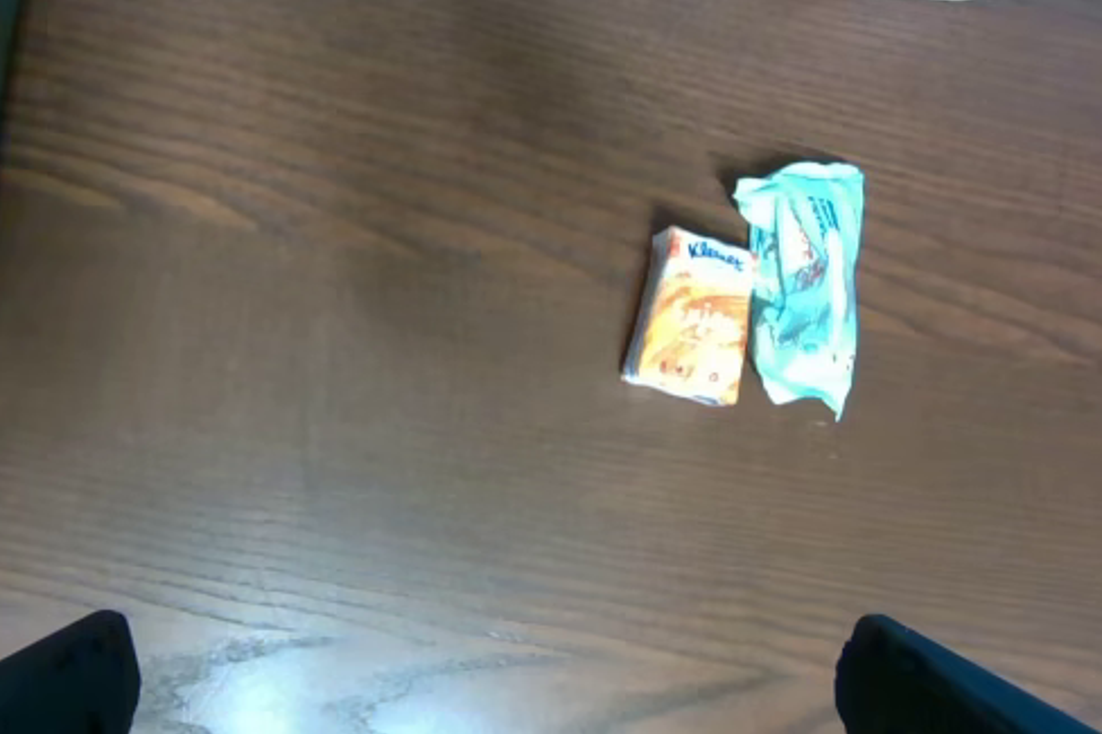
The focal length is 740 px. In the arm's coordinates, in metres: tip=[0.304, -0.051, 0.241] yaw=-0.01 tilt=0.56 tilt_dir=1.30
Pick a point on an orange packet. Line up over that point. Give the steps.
Orange packet: pixel (689, 337)
Going straight down, the gripper lands at: (397, 512)
Error right in the image ≈ 0.128 m
Error up in the image ≈ 0.081 m
Image right, in the arm's axes = (cos(yaw), sin(yaw)) = (cos(-0.01), sin(-0.01)) = (1.000, -0.010)
Image up, in the arm's axes = (-sin(yaw), cos(yaw)) = (0.010, 1.000)
Move = error right × image right + error up × image up = 0.128 × (1.000, -0.010) + 0.081 × (0.010, 1.000) = (0.129, 0.080) m
Target = tip + move = (0.304, -0.051) + (0.129, 0.080) = (0.433, 0.029) m
Distance to move = √(0.129² + 0.080²) = 0.152 m
Lined up before the move (within 0.02 m)? 0.152 ≥ 0.02, so no
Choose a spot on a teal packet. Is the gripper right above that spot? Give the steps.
Teal packet: pixel (800, 204)
Going straight down, the gripper lands at: (397, 512)
Error right in the image ≈ 0.180 m
Error up in the image ≈ 0.145 m
Image right, in the arm's axes = (cos(yaw), sin(yaw)) = (cos(-0.01), sin(-0.01)) = (1.000, -0.010)
Image up, in the arm's axes = (-sin(yaw), cos(yaw)) = (0.010, 1.000)
Move = error right × image right + error up × image up = 0.180 × (1.000, -0.010) + 0.145 × (0.010, 1.000) = (0.181, 0.143) m
Target = tip + move = (0.304, -0.051) + (0.181, 0.143) = (0.485, 0.092) m
Distance to move = √(0.181² + 0.143²) = 0.231 m
Lined up (within 0.02 m)? 0.231 ≥ 0.02, so no
